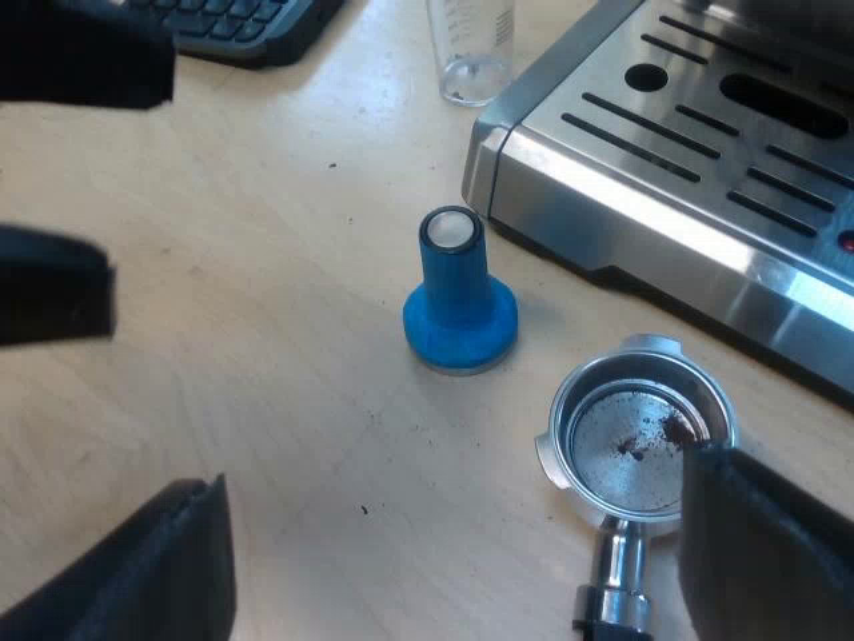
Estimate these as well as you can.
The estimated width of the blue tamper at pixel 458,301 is 4.2 cm.
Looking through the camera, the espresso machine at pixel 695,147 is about 34.3 cm away.
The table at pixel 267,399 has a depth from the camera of 35.6 cm.
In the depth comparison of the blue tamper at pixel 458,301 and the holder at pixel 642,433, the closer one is the holder.
